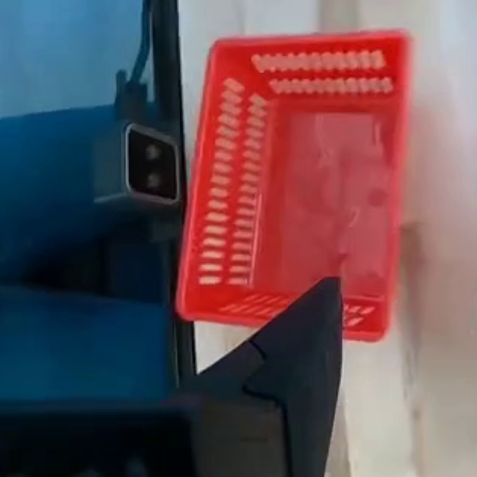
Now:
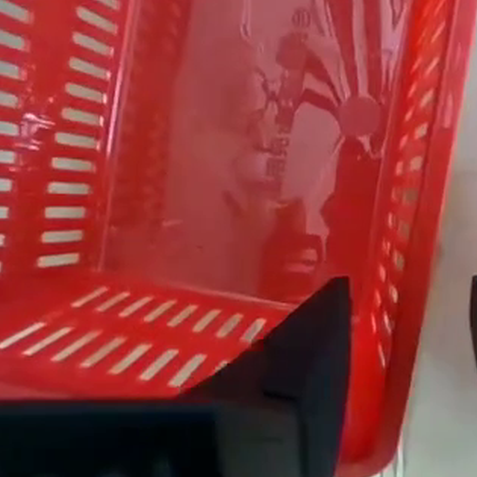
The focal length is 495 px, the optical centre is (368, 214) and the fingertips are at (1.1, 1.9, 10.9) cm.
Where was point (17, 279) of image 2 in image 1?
[228, 286]
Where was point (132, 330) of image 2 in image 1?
[274, 306]
